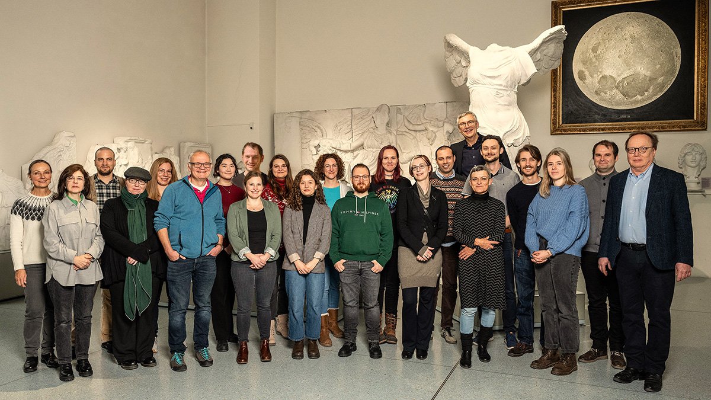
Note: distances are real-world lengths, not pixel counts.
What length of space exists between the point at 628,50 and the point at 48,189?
8.13 meters

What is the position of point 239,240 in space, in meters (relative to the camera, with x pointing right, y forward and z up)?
(-0.86, 4.22, -0.30)

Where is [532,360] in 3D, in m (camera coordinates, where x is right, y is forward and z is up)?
(1.35, 4.36, -1.22)

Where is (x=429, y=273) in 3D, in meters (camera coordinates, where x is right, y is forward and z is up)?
(0.56, 4.32, -0.56)

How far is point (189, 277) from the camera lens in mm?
4188

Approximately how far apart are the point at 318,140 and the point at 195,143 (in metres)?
2.24

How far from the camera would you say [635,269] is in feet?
12.4

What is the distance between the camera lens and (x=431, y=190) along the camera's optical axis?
446cm

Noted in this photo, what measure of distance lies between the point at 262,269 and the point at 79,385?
4.71 feet

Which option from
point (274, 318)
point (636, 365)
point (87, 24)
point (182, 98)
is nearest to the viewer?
point (636, 365)

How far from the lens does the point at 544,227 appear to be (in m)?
4.09

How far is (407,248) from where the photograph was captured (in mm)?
4406

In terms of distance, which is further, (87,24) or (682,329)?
(87,24)

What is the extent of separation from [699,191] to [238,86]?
775 cm

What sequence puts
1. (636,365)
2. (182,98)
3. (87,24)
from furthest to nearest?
1. (182,98)
2. (87,24)
3. (636,365)

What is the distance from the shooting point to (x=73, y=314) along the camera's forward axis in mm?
4453

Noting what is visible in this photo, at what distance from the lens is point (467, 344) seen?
4262 mm

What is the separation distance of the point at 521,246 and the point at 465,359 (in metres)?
0.95

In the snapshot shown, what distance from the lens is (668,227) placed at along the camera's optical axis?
365cm

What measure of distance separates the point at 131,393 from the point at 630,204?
3.50 metres

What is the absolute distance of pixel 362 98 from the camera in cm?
1041

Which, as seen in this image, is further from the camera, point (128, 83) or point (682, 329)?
point (128, 83)
